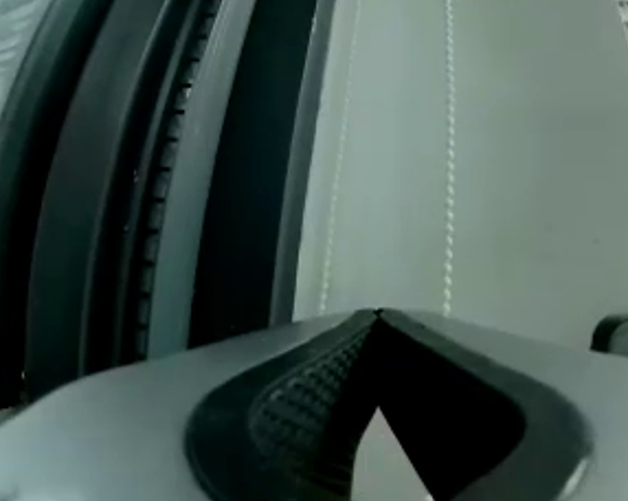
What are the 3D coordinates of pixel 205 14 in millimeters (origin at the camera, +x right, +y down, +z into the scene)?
(-67, -126, 154)

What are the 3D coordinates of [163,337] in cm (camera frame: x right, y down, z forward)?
(-7.3, 4.4, 16.6)

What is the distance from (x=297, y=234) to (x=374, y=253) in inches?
1.88

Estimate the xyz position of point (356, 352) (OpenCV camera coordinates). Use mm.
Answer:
(13, 33, 108)

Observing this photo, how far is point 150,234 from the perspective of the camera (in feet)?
0.52

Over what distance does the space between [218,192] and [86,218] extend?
0.231 feet

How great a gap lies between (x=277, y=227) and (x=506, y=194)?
0.13 metres

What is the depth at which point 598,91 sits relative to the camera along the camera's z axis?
14.5cm

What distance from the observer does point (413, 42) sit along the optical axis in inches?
7.44

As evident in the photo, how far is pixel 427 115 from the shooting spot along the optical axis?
187 millimetres

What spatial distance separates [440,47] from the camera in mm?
183

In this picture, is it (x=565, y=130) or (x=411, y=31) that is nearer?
(x=565, y=130)

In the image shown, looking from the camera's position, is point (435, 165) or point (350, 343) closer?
point (350, 343)

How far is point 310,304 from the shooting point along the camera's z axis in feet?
0.69

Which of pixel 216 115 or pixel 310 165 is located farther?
pixel 310 165

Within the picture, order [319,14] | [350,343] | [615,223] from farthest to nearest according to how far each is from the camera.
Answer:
[319,14] > [615,223] > [350,343]

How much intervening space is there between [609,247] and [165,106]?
0.26 metres

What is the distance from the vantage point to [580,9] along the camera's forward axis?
0.470 feet

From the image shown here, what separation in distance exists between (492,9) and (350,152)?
14.9 cm

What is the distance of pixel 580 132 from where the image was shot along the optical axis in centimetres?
15.2

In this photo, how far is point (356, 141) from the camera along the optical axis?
20.2 centimetres

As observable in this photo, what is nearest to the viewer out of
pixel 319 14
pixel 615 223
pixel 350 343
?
pixel 350 343

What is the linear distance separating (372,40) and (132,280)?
20.9 centimetres
